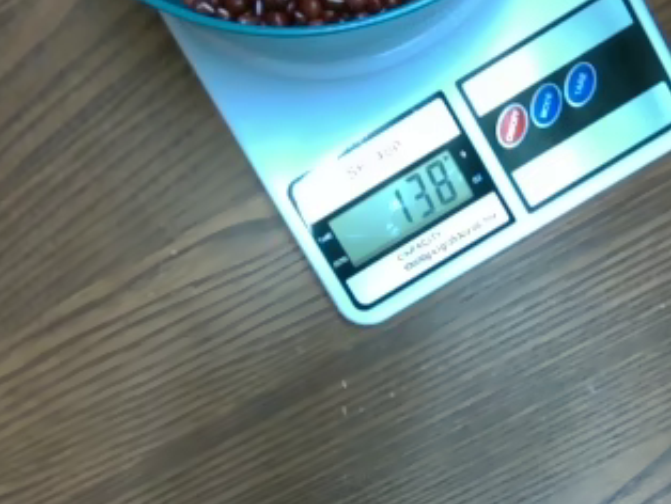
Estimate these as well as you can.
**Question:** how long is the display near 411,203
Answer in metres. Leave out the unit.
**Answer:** 0.051

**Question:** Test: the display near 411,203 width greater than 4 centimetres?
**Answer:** No

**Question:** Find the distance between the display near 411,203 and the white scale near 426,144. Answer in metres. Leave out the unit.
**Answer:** 0.022

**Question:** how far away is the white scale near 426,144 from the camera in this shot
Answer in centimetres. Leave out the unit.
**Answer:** 25.6

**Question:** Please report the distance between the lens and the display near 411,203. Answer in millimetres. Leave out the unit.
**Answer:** 259

